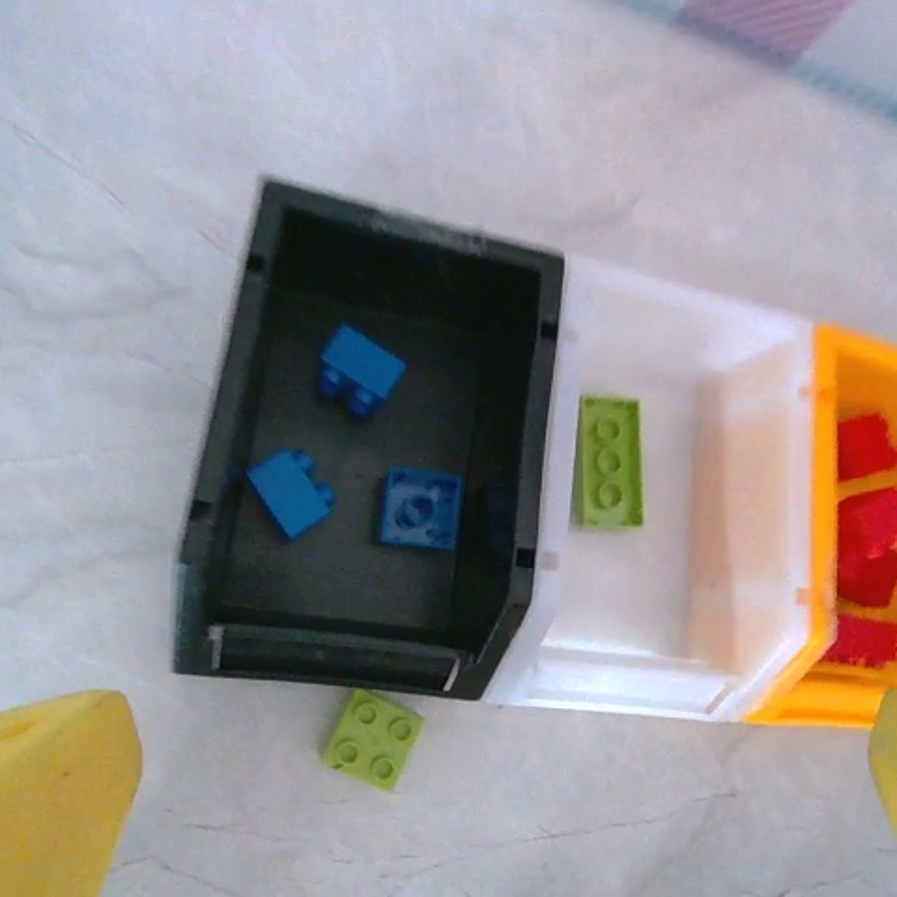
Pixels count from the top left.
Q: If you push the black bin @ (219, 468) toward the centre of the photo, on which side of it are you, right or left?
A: left
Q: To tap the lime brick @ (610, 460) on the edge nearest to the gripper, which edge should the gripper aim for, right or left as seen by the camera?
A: left
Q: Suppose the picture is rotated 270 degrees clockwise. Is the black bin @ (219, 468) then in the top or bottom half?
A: bottom
